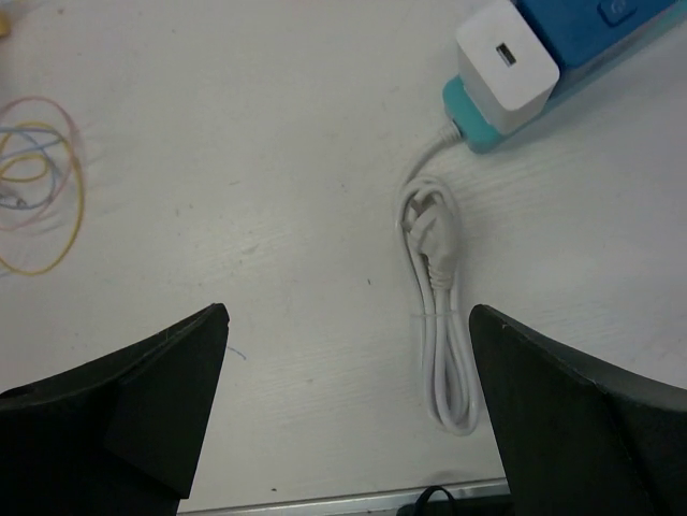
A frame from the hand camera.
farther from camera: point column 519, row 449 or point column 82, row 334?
Point column 82, row 334.
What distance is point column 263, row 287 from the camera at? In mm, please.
355mm.
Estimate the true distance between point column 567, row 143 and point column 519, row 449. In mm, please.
244mm.
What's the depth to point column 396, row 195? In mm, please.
318mm.
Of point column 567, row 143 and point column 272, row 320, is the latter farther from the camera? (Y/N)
Y.
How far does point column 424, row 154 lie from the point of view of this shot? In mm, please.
308mm.
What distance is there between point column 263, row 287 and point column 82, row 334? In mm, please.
209mm.
